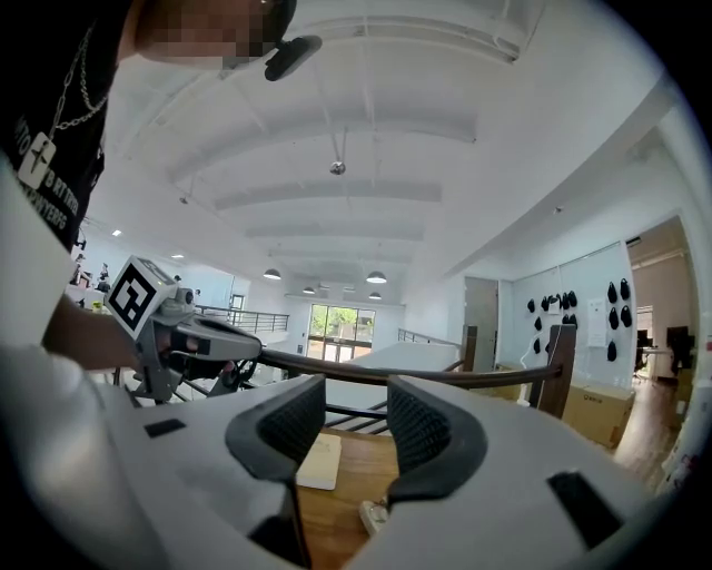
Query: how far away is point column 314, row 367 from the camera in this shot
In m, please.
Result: 0.73 meters
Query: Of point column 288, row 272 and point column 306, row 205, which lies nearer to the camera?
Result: point column 306, row 205
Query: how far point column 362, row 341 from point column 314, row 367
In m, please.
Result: 5.26 meters
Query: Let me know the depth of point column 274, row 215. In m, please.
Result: 3.84 meters
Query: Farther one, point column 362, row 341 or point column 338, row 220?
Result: point column 362, row 341
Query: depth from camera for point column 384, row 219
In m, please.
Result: 3.79 meters
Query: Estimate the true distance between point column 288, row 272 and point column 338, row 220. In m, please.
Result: 3.30 meters
